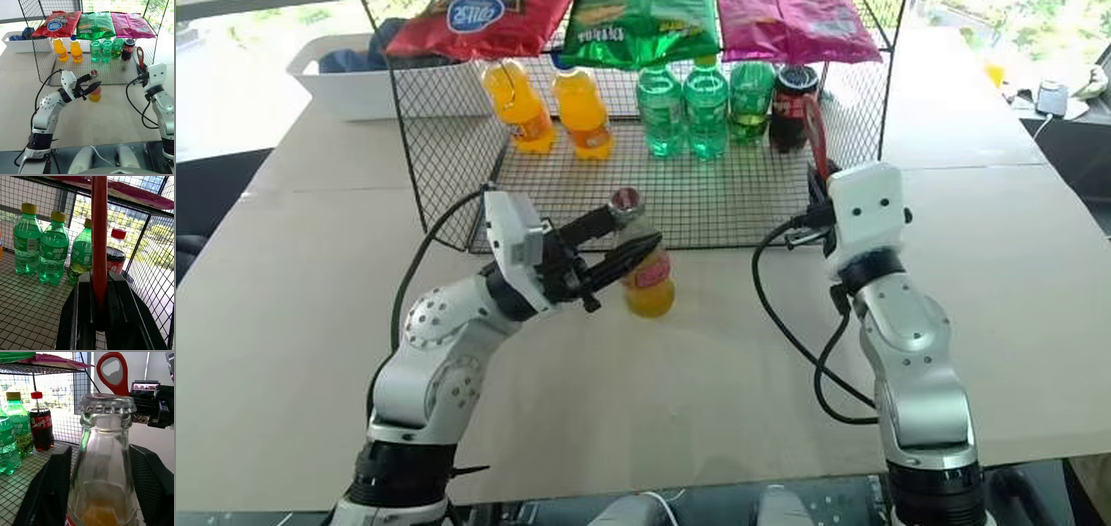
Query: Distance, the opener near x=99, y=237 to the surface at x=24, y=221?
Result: Roughly 27.5 cm.
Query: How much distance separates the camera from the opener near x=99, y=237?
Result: Roughly 6.5 cm.
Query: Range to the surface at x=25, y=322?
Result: Roughly 23.1 cm.
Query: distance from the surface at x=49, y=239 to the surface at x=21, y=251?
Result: Roughly 7.1 cm.
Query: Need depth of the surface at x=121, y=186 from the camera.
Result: Roughly 15.4 cm.
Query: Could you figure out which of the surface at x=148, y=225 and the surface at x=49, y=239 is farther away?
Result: The surface at x=148, y=225.
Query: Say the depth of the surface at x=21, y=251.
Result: Roughly 30.4 cm.
